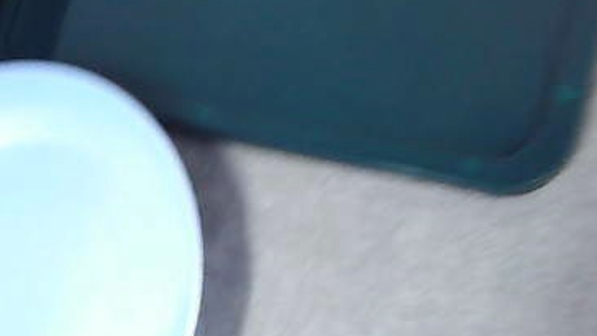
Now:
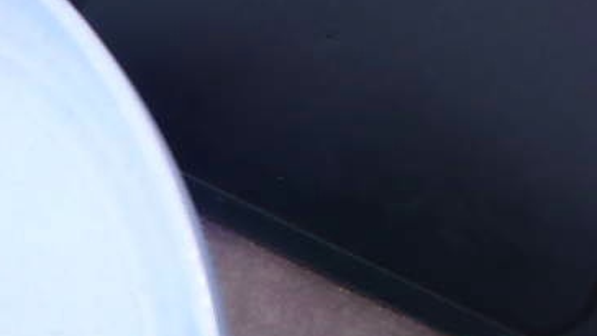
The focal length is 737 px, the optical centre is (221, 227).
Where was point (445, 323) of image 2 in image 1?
[418, 168]
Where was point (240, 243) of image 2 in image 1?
[232, 146]
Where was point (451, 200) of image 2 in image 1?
[405, 66]
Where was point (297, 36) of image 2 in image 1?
out of view
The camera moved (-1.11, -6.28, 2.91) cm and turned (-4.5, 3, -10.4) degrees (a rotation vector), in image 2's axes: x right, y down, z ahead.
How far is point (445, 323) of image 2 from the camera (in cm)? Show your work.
Same point in image 1: (418, 168)
Lens distortion: small
With the camera's turn undone = (418, 168) rotated by (4.5, -3, 10.4) degrees = (391, 144)
Shift in y = 144 - 323 = -179 px
Pixels from centre = 144 - 227 = -83 px
Depth = (focal length × move down - pixels from centre × move ahead) / shift = (737 × (-6.28) - (-83) × 2.91) / (-179) = (-4628.36 - (-241.53)) / (-179) = -4386.83 / (-179) = 24.5 cm
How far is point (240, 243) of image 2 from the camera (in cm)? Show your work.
Same point in image 1: (232, 146)
Lens distortion: small
With the camera's turn undone = (232, 146) rotated by (4.5, -3, 10.4) degrees = (213, 87)
Shift in y = 87 - 243 = -156 px
Pixels from centre = 87 - 227 = -140 px
Depth = (focal length × move down - pixels from centre × move ahead) / shift = (737 × (-6.28) - (-140) × 2.91) / (-156) = (-4628.36 - (-407.4)) / (-156) = -4220.96 / (-156) = 27.1 cm
